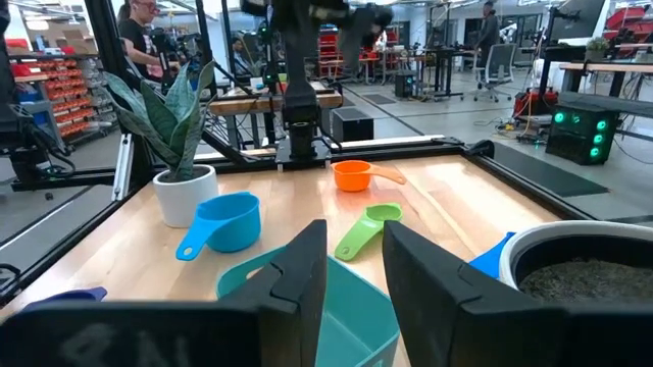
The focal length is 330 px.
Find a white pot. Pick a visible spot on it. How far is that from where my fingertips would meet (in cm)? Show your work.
Where the fingertips would meet: pixel (359, 240), depth ≈ 10.9 cm
White pot: pixel (180, 195), depth ≈ 49.6 cm
Ahead = object depth - fingertip depth = 49.6 - 10.9 = 38.7 cm
Right of the fingertips ≈ -23.2 cm
Down from the fingertips ≈ -0.1 cm
Straight-line distance = √(ahead² + right² + down²) = √(38.7² + (-23.2)² + (-0.1)²) = 45.1 cm
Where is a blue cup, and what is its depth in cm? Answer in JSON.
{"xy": [225, 228], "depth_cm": 42.4}
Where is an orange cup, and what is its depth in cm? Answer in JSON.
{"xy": [354, 172], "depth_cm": 63.7}
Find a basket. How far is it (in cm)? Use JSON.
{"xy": [359, 327], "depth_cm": 29.0}
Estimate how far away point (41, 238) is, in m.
2.01
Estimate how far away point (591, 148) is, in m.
3.18
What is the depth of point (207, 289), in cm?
37.1
